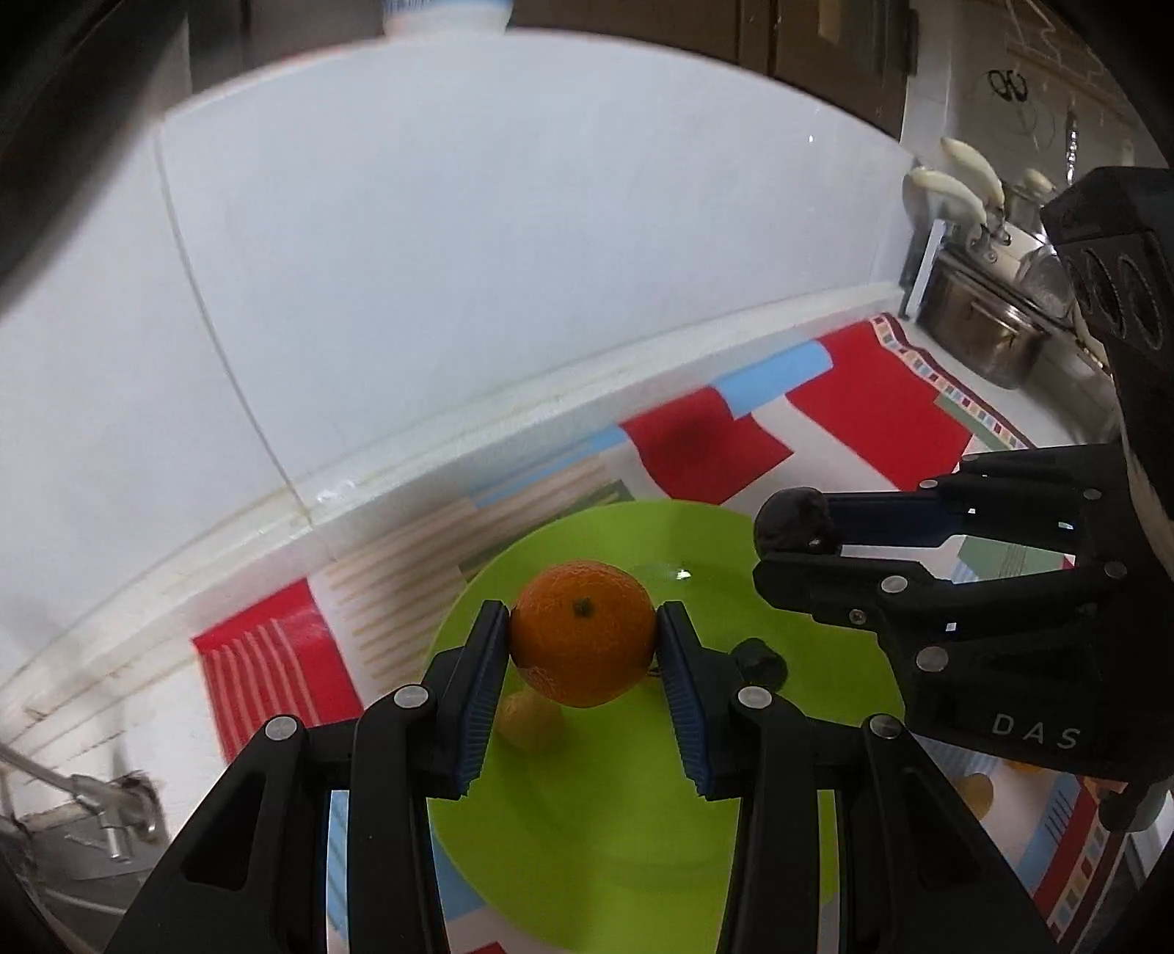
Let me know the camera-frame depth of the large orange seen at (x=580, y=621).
I'd estimate 9.7 cm.
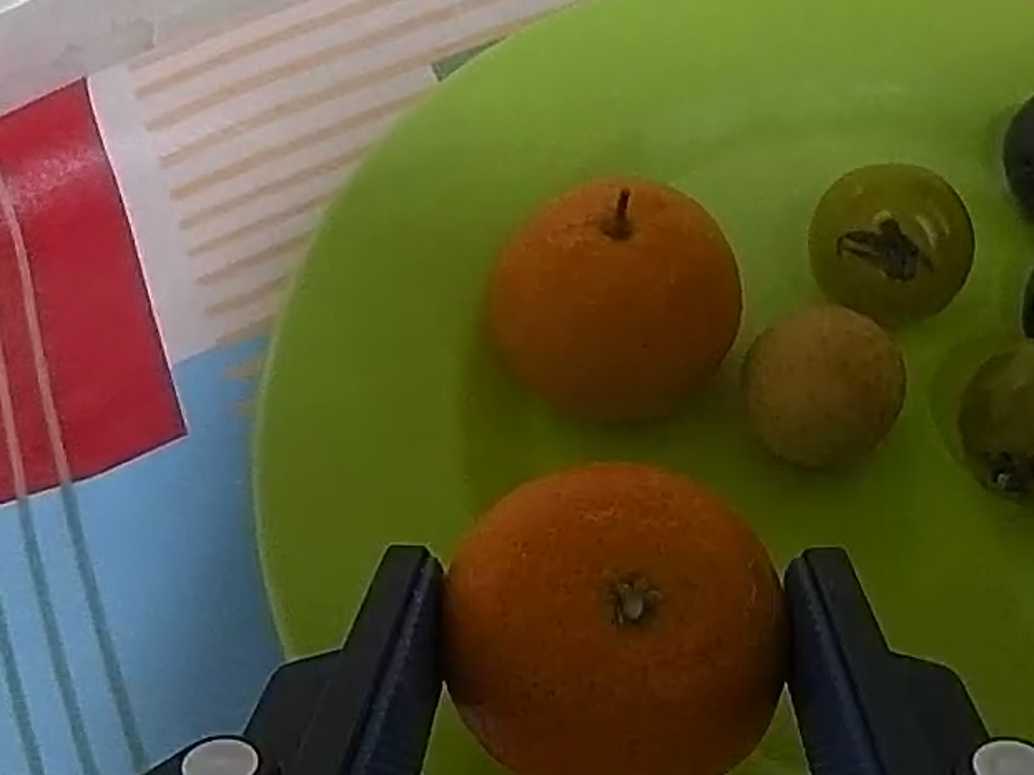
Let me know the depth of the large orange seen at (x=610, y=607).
I'd estimate 9.6 cm.
